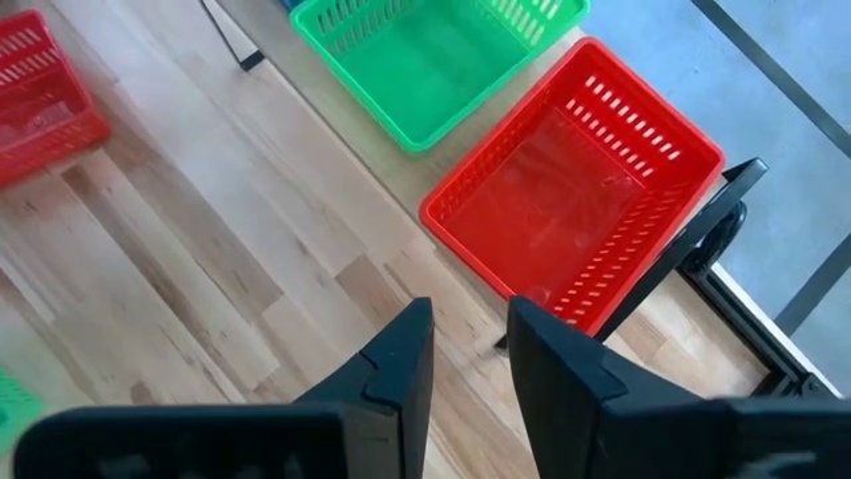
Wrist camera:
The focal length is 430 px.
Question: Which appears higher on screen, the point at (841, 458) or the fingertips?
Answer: The fingertips.

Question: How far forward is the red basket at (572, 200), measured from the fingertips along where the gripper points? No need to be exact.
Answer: 20 cm.

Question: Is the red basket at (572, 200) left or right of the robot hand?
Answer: Right.

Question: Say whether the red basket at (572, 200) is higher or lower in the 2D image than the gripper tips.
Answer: Higher.

